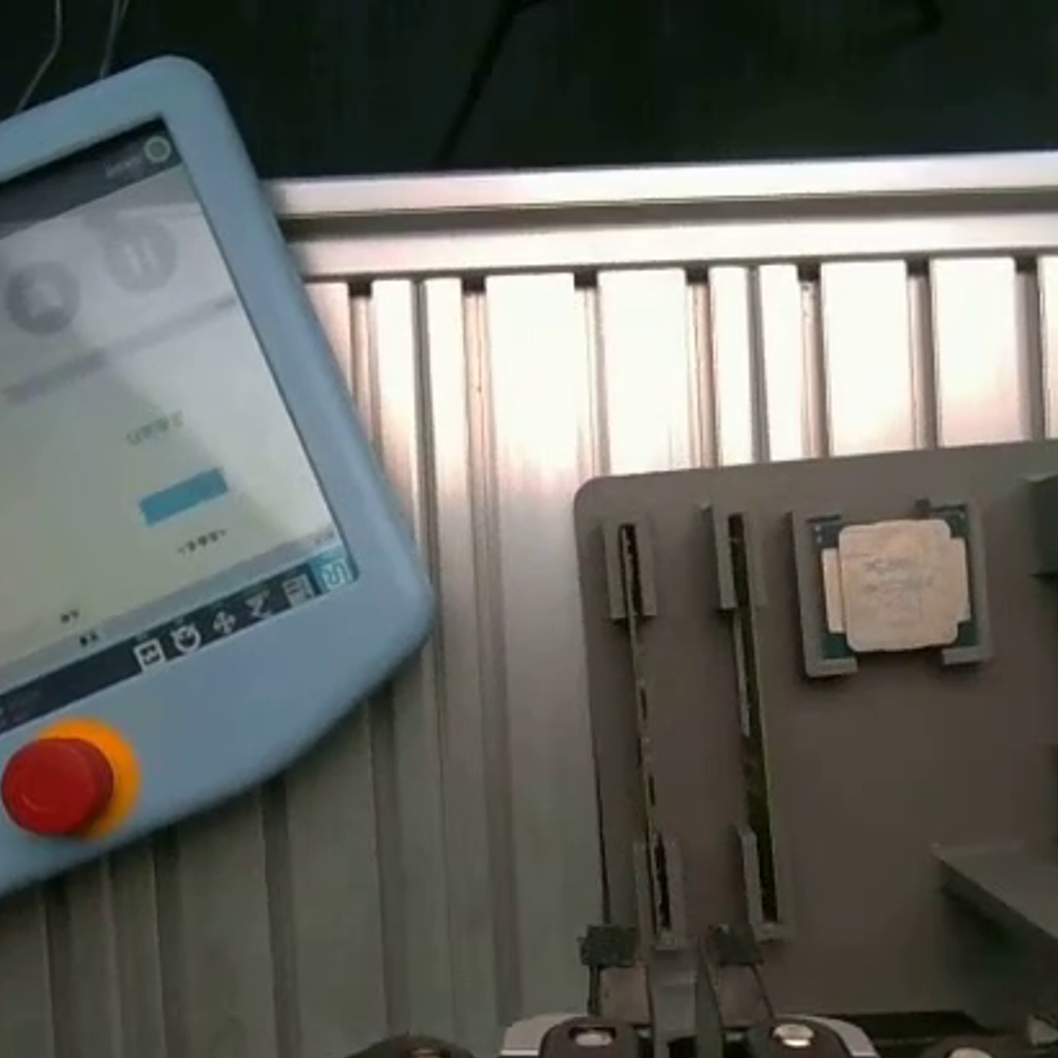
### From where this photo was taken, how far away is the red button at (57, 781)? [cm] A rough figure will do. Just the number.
30

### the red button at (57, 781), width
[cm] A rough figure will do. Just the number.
3

